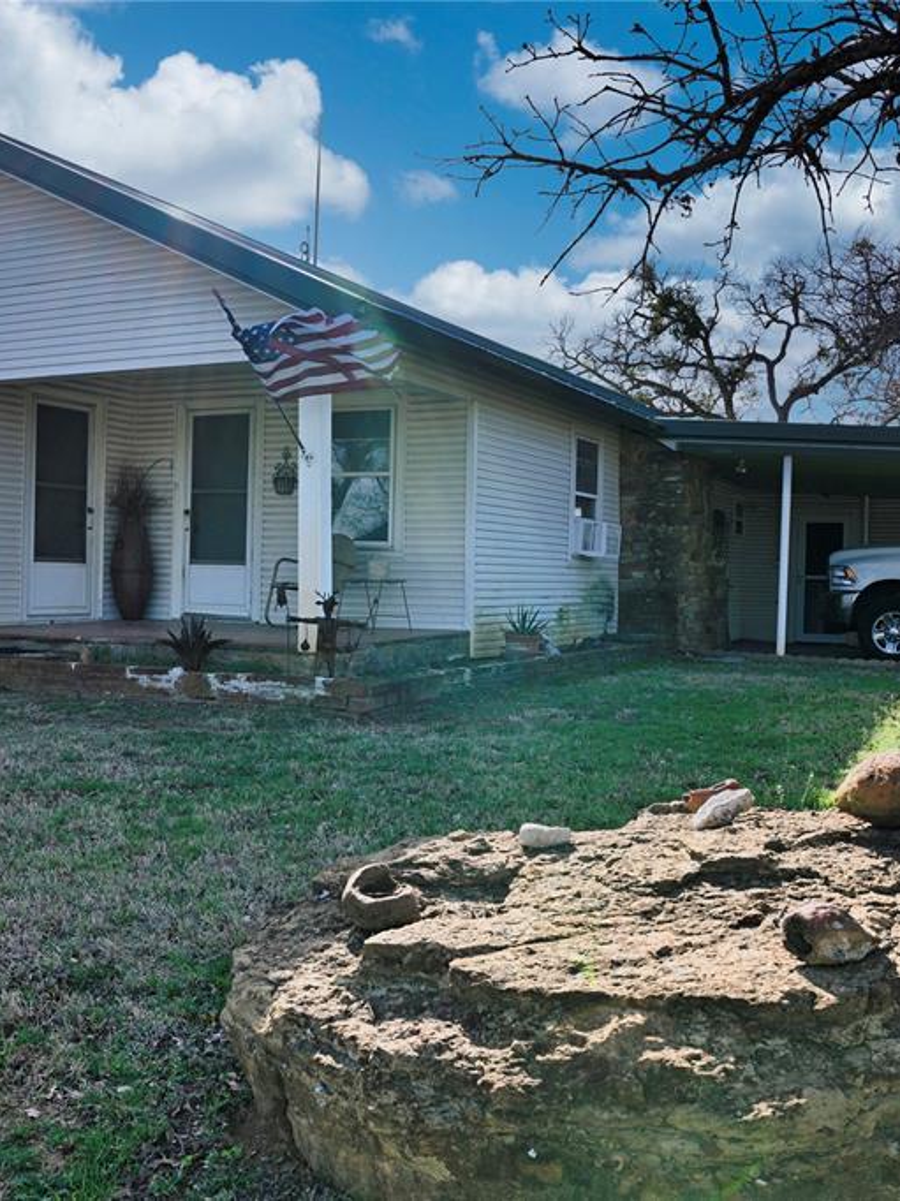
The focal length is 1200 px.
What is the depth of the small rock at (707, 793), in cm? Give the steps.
Edge pixels: (683, 809), (736, 780)
Actual span ~ 18.7 cm
Span in pixels = sqrt((736 - 683)**2 + (809 - 780)**2) = 60 px
Depth = focal length * actual span / span in pixels = 1200 * 18.7 / 60 = 374.0 cm
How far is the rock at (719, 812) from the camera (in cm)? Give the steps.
Edge pixels: (692, 827), (751, 792)
Actual span ~ 20.4 cm
Span in pixels = sqrt((751 - 692)**2 + (827 - 792)**2) = 69 px
Depth = focal length * actual span / span in pixels = 1200 * 20.4 / 69 = 354.8 cm
